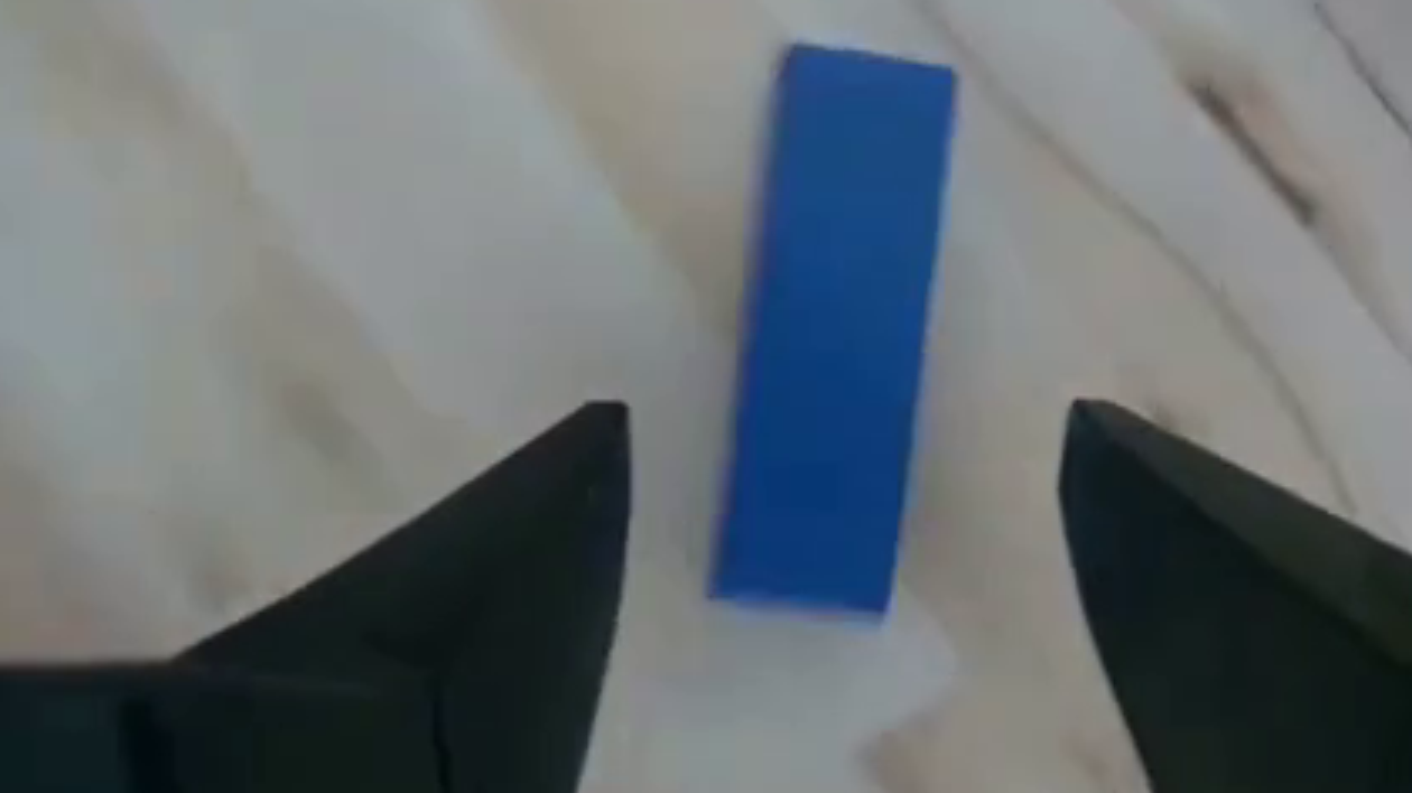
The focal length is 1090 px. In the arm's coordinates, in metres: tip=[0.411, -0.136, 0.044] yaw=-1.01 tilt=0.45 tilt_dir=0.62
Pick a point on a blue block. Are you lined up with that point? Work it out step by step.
Blue block: pixel (845, 246)
Where the gripper would land: (836, 427)
Offset right in the picture ≈ 0.002 m
Offset up in the picture ≈ 0.025 m
Picture right, in the arm's axes = (cos(yaw), sin(yaw)) = (cos(-1.01), sin(-1.01)) = (0.532, -0.847)
Picture up, in the arm's axes = (-sin(yaw), cos(yaw)) = (0.847, 0.532)
Move = offset right · picture right + offset up · picture up = 0.002 · (0.532, -0.847) + 0.025 · (0.847, 0.532) = (0.022, 0.012) m
New position = tip + move = (0.411, -0.136) + (0.022, 0.012) = (0.433, -0.124) m
Length of the move = √(0.022² + 0.012²) = 0.025 m
Lined up (within 0.02 m)? 0.025 ≥ 0.02, so no
